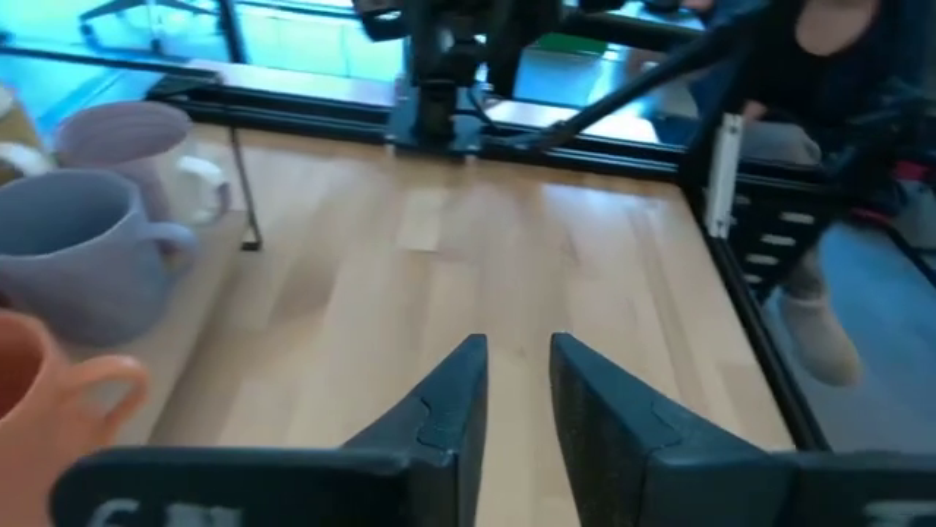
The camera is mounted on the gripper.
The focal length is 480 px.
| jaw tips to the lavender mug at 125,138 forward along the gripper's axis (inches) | 11 |
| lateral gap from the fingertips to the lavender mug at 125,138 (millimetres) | 279 left |
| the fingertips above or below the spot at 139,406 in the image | above |
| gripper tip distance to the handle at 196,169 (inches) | 14 |
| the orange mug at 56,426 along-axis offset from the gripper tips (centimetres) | 9 |
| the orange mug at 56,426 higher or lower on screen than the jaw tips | lower |
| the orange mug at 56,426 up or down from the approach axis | down |
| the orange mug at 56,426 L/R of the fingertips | left |
